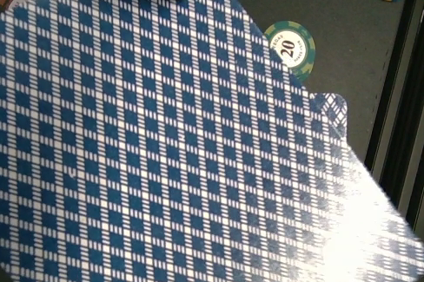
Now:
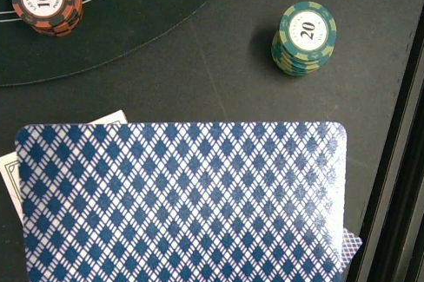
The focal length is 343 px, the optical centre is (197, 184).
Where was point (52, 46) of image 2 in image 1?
hidden
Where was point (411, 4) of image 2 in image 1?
[386, 25]
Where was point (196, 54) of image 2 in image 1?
hidden
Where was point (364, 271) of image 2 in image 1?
out of view
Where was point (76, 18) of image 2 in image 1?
hidden
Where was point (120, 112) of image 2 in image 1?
hidden
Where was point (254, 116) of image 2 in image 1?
hidden
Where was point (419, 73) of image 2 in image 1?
[396, 89]
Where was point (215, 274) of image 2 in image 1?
moved
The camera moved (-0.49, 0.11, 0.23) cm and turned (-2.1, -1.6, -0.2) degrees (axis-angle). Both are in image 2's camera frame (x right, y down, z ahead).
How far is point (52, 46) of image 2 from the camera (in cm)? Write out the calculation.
Same point in image 1: hidden, so can't triangulate
Depth by eye: about 23.8 cm
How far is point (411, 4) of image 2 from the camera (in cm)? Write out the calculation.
Same point in image 1: (386, 25)
Lens distortion: small
Corrected for the turn = (386, 25) rotated by (2.1, 1.6, 0.2) degrees = (403, 7)
Disparity in x = 403 - 411 = -8 px, too small to triangulate
Depth by eye: about 26.1 cm
